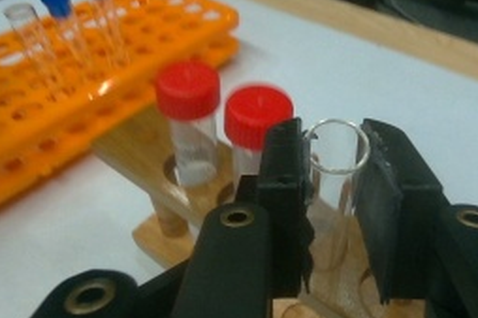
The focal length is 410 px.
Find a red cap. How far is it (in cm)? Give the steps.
Position in the image: (260, 108)
Edge pixels: (229, 139), (277, 89)
Apparent span = √((277 - 229)² + (139 - 89)²) = 69 px
Real span ≈ 2.1 cm
Distance = focal length × real span / apparent span = 410 × 2.1 / 69 = 12.5 cm
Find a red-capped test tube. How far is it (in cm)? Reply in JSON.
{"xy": [187, 81], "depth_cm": 12.9}
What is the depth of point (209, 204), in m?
0.15
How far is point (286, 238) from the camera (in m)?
0.08
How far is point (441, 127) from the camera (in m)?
0.31
